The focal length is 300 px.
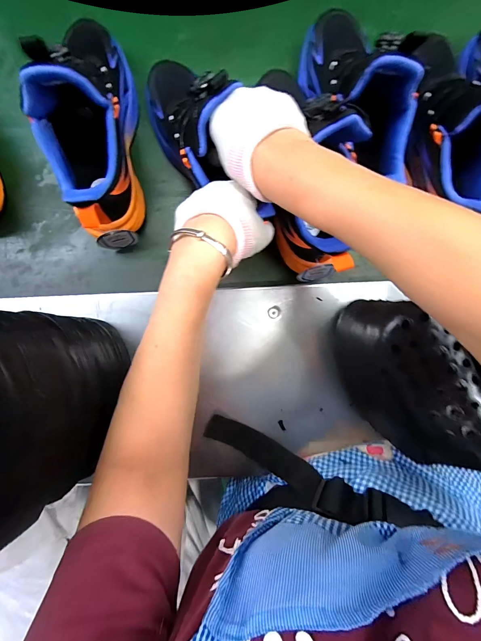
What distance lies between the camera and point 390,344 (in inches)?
10.30

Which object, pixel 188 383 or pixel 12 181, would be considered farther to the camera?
pixel 12 181

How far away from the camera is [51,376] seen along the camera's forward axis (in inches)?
8.81

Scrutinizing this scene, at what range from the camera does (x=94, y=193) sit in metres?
0.284

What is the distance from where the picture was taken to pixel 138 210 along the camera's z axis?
36.8cm

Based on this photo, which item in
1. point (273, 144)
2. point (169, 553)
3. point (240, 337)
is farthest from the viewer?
point (240, 337)

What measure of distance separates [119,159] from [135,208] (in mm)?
57

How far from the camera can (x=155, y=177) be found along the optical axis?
39.8cm

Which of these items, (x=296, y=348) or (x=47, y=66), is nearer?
(x=47, y=66)

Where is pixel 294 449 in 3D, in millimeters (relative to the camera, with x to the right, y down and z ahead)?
(69, 162, 375)

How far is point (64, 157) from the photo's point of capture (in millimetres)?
323

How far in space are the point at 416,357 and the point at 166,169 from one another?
0.378 meters

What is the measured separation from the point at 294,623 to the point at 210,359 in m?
0.255

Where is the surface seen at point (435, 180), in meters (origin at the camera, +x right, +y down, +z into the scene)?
(0.210, -0.152, 0.321)

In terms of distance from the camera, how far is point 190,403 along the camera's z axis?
0.876 feet

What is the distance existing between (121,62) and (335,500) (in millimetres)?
526

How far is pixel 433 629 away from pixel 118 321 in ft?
1.199

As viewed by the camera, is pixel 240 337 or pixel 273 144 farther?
pixel 240 337

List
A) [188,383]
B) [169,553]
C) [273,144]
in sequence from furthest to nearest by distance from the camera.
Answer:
[188,383]
[273,144]
[169,553]

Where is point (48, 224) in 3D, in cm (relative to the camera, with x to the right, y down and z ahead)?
(-25.0, -12.5, 38.6)

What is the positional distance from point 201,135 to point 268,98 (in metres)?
0.065

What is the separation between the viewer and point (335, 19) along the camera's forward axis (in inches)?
13.36

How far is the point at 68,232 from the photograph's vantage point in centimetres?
38.8
